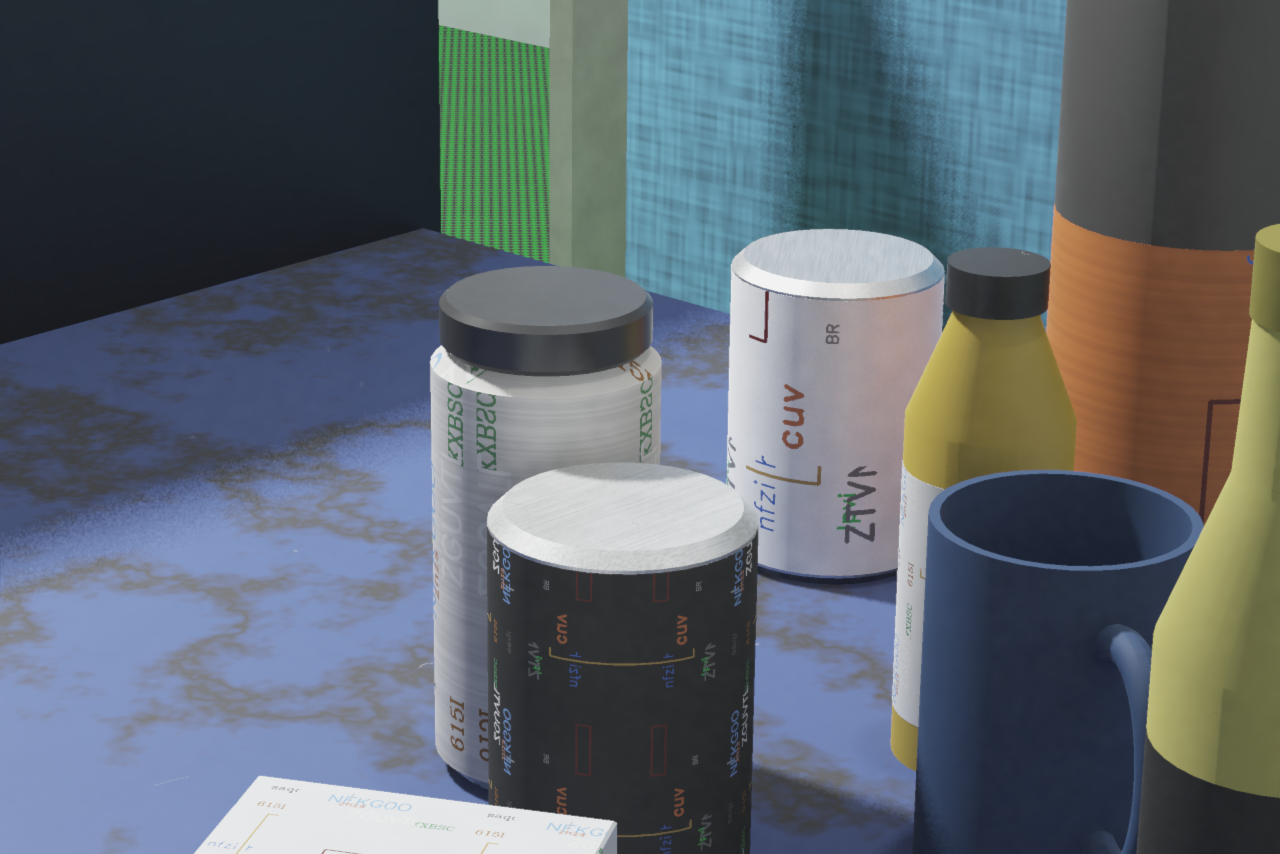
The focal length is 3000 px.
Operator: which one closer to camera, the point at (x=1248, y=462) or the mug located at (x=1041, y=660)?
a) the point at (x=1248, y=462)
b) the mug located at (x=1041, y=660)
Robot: a
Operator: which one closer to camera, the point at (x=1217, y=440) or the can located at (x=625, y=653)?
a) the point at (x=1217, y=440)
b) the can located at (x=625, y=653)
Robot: b
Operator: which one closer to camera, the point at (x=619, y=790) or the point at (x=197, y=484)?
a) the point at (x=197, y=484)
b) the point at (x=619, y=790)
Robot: b
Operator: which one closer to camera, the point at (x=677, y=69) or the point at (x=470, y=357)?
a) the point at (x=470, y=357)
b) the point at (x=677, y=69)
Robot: a
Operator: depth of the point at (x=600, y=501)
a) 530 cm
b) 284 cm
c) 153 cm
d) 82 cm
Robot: d
